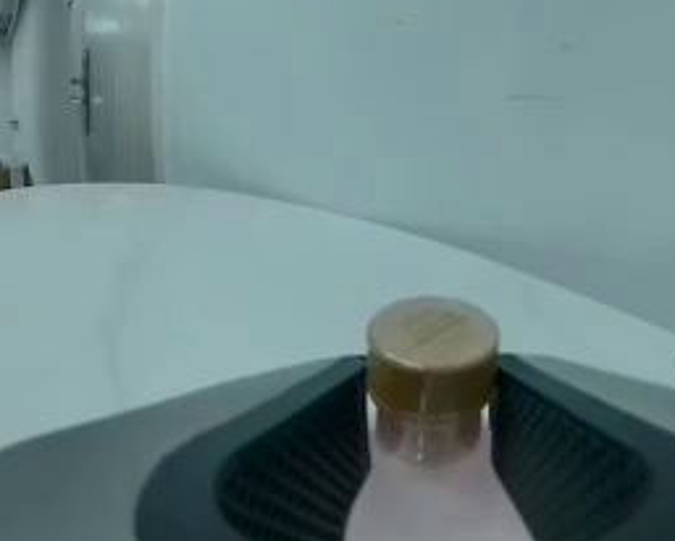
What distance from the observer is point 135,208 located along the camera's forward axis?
0.582 meters

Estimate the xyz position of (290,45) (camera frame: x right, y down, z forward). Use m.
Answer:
(-0.079, -0.313, 0.513)

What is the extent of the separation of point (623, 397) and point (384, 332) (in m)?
0.055

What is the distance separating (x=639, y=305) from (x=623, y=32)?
0.249 metres

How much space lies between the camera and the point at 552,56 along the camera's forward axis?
28.3 centimetres

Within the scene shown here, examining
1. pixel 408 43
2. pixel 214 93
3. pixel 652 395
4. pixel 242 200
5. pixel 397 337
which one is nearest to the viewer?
pixel 652 395

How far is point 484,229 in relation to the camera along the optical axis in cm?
39.2

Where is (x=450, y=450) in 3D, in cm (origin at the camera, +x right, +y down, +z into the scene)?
(2.6, 4.6, 9.7)

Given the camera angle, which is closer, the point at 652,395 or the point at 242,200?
the point at 652,395

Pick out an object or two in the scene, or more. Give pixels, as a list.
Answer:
- bottle [437, 513]

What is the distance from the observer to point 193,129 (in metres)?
0.764

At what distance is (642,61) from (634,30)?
0.095ft

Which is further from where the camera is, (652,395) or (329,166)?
(329,166)

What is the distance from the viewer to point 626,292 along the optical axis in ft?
1.010

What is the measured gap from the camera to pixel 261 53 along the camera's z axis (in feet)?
1.842

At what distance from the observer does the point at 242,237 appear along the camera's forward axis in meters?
0.468

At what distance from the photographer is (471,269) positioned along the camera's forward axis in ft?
1.196

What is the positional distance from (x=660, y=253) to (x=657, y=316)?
0.061 m
